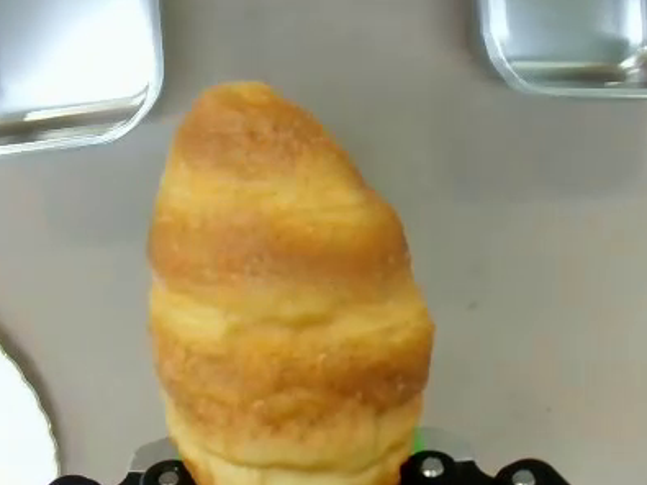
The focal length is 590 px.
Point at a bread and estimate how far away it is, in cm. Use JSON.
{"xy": [294, 328], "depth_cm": 9.5}
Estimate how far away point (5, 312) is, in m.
0.326
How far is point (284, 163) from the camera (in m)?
0.096
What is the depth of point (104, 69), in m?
0.285
